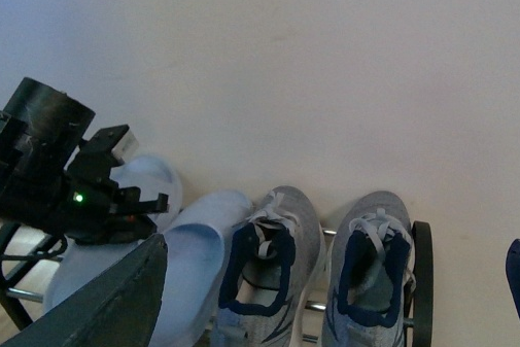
### up or down, gripper frame, gripper line to the white slipper near (x=181, y=302), how far
In centimetres, please. Roughly is fine.
27 cm down.

### How much farther forward along the tool axis is the white slipper near (x=181, y=302) than the fingertips? In centimetres, please. Roughly is fine.
Approx. 21 cm.

### left or right for the white slipper near (x=181, y=302)
Left.

